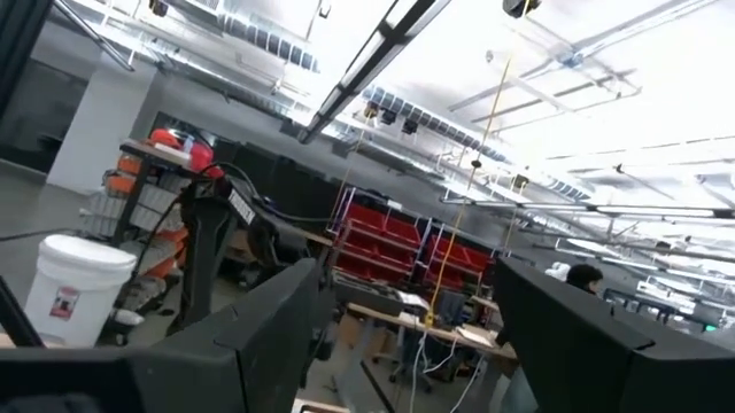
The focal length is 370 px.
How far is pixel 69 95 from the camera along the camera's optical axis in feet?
15.21

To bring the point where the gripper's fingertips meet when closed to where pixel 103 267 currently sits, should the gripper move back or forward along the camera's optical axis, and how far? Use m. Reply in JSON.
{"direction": "forward", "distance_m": 1.898}

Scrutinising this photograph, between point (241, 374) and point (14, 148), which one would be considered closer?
point (241, 374)

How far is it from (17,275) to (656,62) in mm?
4660

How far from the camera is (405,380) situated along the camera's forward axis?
11.238ft

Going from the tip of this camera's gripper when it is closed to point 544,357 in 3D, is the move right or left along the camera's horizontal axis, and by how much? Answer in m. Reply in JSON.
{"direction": "right", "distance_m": 0.028}

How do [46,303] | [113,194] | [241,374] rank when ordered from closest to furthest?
[241,374], [46,303], [113,194]

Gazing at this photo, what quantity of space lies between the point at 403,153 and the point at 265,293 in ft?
16.39

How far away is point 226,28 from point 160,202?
7.353 ft

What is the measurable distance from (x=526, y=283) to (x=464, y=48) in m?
3.41

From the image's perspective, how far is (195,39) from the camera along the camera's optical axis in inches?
170.81

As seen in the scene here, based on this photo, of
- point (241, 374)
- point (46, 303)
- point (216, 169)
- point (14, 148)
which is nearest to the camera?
point (241, 374)

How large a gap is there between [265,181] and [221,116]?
1275 millimetres

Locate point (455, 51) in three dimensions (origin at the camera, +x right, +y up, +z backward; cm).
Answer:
(74.4, 136.3, -319.9)

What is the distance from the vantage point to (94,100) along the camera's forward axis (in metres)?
4.75

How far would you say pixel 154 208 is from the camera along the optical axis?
242.8cm

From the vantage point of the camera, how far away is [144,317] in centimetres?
259.4

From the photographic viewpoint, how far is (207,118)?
4887 mm

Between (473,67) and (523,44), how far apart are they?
587 mm

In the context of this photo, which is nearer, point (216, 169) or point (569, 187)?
point (216, 169)

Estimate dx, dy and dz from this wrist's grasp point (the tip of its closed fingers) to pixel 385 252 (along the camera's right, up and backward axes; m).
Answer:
(0.189, -0.533, -4.521)

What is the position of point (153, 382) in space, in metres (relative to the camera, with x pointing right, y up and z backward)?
(-0.023, -0.018, -0.039)

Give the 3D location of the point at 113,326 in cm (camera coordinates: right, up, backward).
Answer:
(-156.7, -72.1, -225.1)

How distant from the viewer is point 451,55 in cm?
327.5

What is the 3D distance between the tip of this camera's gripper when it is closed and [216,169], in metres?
0.64

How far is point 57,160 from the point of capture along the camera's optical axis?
4.65 metres
